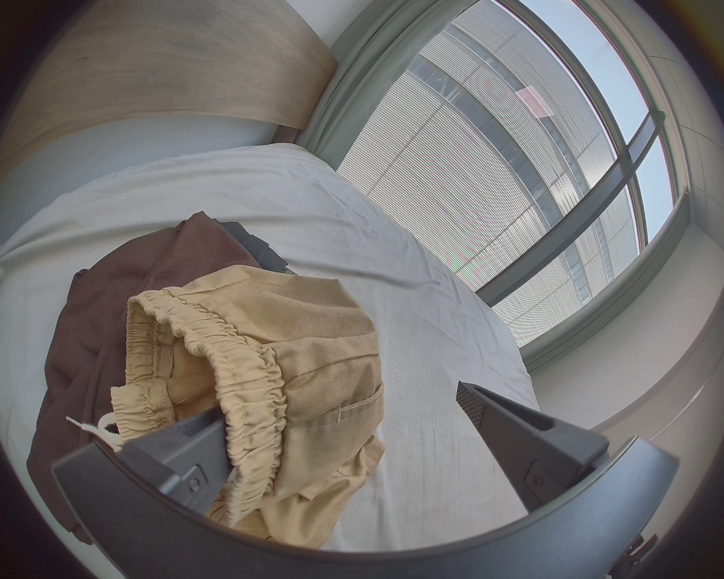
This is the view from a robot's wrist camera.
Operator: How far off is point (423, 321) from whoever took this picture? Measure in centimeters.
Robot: Approx. 50.3 centimeters.
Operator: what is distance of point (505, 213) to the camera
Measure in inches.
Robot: Approx. 40.2 inches.
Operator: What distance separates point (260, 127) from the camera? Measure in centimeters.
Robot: Approx. 60.6 centimeters.
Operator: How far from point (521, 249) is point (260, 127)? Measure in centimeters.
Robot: Approx. 169.4 centimeters.
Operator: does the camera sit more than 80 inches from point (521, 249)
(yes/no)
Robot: No.
